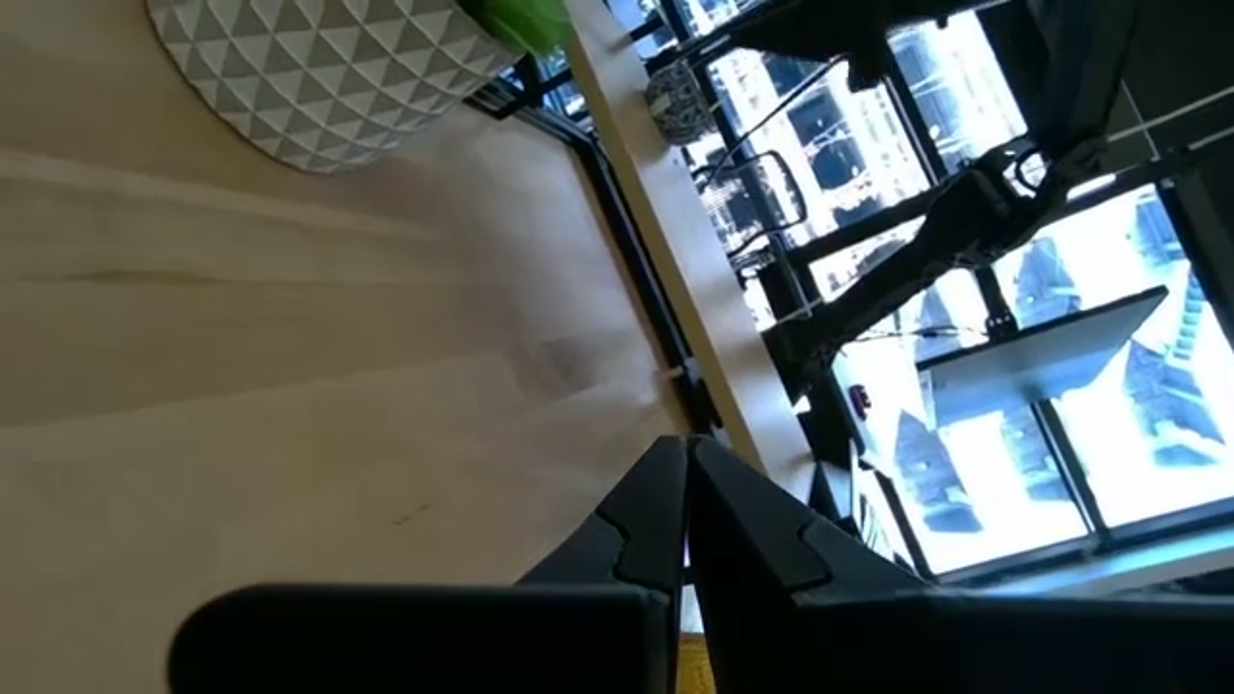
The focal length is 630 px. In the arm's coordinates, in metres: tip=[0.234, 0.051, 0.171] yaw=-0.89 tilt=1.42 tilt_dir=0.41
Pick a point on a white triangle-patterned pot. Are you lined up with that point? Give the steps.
White triangle-patterned pot: at (328, 76)
Where the gripper would land if it went straight down: (47, 688)
Offset right in the picture ≈ -0.077 m, after correcting for the viewing angle (in raw pixels, the point is right of the landing spot)
Offset up in the picture ≈ 0.218 m
Picture right, in the arm's axes = (cos(yaw), sin(yaw)) = (cos(-0.89), sin(-0.89)) = (0.629, -0.777)
Picture up, in the arm's axes = (-sin(yaw), cos(yaw)) = (0.777, 0.629)
Move = offset right × picture right + offset up × picture up = -0.077 × (0.629, -0.777) + 0.218 × (0.777, 0.629) = (0.121, 0.197) m
Goal = tip + move = (0.234, 0.051) + (0.121, 0.197) = (0.355, 0.248) m
Distance to move = √(0.121² + 0.197²) = 0.231 m
Lined up (within 0.02 m)? 0.231 ≥ 0.02, so no
